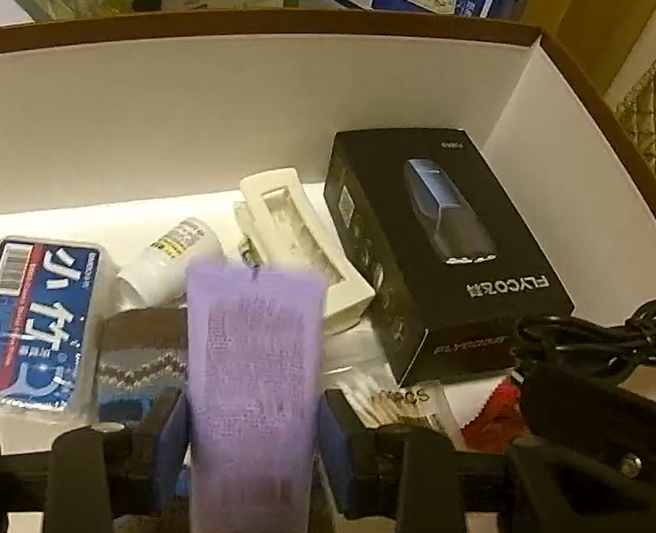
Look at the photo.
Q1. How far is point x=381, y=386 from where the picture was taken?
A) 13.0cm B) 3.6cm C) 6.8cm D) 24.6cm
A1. D

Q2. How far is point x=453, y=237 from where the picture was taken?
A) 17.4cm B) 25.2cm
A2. B

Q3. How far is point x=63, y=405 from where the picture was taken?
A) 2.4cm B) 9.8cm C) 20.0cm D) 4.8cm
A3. C

